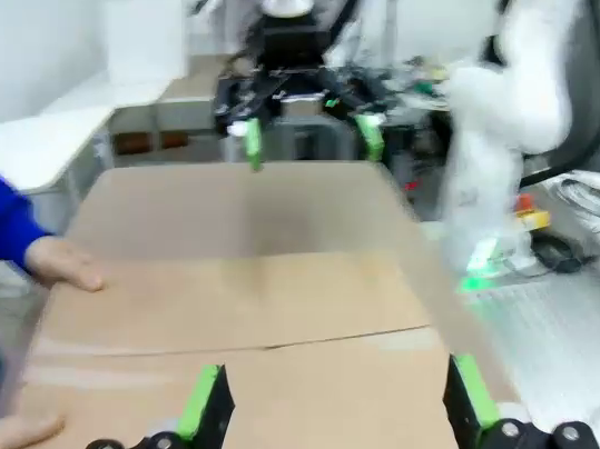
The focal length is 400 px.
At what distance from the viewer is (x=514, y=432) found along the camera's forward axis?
0.082 meters

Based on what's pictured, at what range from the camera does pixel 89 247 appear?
564 mm

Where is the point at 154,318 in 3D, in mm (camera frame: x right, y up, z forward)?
(-123, -78, 319)

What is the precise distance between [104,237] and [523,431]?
2.044ft

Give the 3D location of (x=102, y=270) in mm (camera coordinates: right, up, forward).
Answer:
(-195, -44, 365)

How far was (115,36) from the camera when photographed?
5.269ft

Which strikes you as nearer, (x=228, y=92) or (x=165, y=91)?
(x=228, y=92)

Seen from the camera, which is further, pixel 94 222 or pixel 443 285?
pixel 94 222

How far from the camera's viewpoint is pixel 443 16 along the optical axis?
256.5cm

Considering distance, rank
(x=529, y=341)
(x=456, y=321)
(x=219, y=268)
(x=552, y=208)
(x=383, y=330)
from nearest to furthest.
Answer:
(x=383, y=330) < (x=219, y=268) < (x=456, y=321) < (x=529, y=341) < (x=552, y=208)

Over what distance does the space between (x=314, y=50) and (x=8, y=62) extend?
1.736m

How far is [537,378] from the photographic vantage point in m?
0.530

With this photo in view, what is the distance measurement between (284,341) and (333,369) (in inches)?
1.79

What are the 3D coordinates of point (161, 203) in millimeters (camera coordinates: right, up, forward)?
(-238, 37, 672)

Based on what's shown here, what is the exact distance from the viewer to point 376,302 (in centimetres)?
34.0

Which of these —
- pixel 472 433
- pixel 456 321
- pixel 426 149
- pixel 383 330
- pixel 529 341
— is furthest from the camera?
pixel 426 149

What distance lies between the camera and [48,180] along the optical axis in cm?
76.5

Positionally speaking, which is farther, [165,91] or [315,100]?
[165,91]

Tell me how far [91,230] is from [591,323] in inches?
36.56

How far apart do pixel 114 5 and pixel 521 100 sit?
174.2cm

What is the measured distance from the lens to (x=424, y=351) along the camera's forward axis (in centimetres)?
29.2

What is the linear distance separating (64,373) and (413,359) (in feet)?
0.896

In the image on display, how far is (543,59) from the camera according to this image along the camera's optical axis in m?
0.513
